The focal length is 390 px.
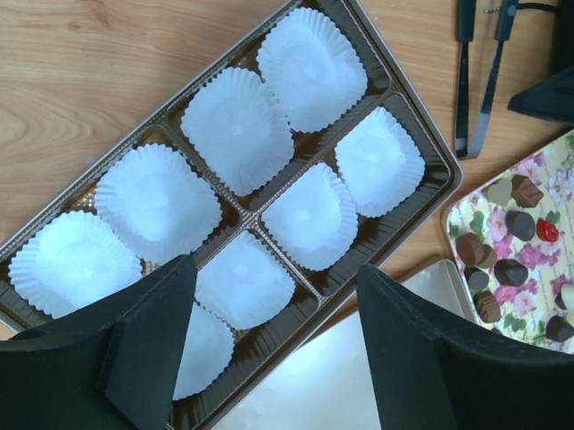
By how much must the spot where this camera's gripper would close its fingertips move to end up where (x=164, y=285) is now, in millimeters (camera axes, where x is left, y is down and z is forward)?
(30, 0, -41)

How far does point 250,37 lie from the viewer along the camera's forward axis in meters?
0.270

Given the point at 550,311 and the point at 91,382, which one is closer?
the point at 91,382

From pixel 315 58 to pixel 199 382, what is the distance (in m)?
0.290

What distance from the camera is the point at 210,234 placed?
30.2cm

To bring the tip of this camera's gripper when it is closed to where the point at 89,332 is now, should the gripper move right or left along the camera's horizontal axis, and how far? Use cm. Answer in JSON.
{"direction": "left", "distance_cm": 3.3}

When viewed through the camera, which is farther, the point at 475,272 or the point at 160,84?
the point at 475,272

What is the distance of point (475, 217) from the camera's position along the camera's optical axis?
1.340 feet

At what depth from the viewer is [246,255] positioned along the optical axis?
327 mm

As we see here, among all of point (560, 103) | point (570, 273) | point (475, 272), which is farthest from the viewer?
point (570, 273)

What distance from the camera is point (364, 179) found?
353 millimetres

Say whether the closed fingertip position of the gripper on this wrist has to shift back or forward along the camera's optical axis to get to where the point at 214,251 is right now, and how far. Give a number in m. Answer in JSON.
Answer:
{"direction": "forward", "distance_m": 0.134}

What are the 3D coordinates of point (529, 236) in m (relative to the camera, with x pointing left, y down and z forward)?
(-0.258, 0.023, 0.415)

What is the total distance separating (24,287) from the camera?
26.5 centimetres

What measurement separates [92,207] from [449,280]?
1.150ft

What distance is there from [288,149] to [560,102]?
0.228 m

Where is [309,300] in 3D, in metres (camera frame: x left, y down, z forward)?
(-0.019, 0.072, 0.326)

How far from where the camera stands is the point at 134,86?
0.288m

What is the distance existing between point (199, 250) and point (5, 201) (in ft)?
0.473

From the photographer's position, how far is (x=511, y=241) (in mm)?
429

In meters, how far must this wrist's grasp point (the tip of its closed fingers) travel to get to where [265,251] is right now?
0.176

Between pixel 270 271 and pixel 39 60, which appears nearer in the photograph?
pixel 39 60

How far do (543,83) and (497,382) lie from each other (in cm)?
35.6

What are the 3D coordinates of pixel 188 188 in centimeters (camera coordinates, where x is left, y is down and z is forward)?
(7.7, -2.1, 30.2)

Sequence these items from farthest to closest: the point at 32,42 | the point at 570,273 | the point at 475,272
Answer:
1. the point at 570,273
2. the point at 475,272
3. the point at 32,42

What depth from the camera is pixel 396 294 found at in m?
0.107

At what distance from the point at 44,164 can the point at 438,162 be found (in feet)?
1.028
